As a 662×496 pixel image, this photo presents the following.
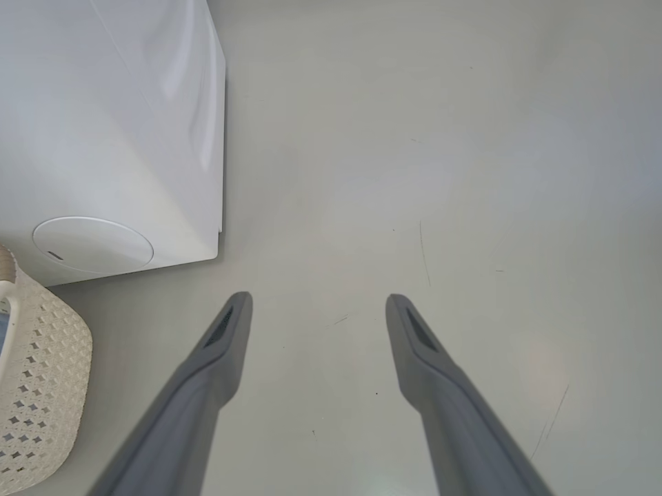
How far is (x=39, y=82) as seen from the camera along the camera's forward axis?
0.590 ft

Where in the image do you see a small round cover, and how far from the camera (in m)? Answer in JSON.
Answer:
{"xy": [92, 245], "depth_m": 0.319}

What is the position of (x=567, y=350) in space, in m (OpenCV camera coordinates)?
(0.214, 0.093, 0.315)

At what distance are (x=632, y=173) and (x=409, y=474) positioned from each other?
409 millimetres

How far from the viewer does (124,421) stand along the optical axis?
0.312 meters

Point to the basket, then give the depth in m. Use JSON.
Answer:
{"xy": [40, 345], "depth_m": 0.270}

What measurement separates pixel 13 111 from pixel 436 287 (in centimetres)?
36.8

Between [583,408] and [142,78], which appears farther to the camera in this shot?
[583,408]

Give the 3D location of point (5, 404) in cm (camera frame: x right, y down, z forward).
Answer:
(-24.3, 11.7, 22.7)

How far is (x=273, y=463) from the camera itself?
0.288 meters

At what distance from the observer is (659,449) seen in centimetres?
27.1

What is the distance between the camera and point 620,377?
0.299 m

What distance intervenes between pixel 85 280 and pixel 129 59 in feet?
0.871

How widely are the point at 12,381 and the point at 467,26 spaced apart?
0.745 meters

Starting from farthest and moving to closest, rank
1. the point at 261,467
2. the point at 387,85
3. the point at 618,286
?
1. the point at 387,85
2. the point at 618,286
3. the point at 261,467

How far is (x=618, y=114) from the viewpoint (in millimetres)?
442

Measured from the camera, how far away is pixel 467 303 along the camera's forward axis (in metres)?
0.343

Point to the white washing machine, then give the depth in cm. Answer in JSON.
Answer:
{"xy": [40, 123], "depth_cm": 20.1}

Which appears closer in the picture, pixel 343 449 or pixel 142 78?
pixel 142 78

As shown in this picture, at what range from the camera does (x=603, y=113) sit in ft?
1.462
